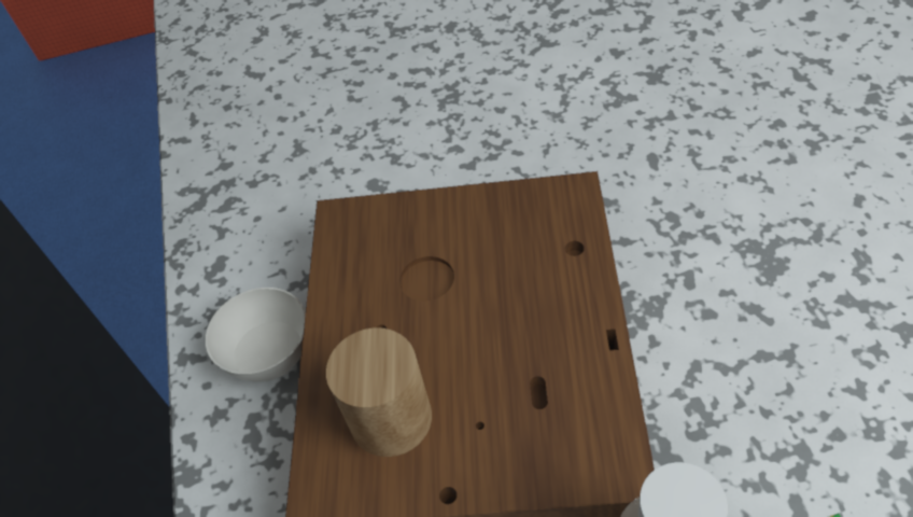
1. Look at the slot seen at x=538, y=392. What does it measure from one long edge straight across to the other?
about 0.3 inches
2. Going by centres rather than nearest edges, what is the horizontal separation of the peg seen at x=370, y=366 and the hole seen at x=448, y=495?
about 2.0 inches
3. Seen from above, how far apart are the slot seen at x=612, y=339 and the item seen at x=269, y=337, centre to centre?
about 8.3 inches
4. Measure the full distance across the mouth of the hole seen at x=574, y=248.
about 0.4 inches
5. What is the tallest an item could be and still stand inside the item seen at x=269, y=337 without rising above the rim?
about 1.0 inches
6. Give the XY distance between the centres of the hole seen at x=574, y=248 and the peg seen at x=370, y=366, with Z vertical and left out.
about 5.7 inches
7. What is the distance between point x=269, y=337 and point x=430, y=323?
about 5.0 inches
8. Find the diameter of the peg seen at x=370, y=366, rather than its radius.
about 1.7 inches
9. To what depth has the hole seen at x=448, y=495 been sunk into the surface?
about 0.6 inches
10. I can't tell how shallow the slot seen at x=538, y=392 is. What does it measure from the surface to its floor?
about 0.4 inches
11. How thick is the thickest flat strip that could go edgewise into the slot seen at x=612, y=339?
about 0.2 inches
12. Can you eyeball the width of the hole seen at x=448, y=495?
about 0.3 inches
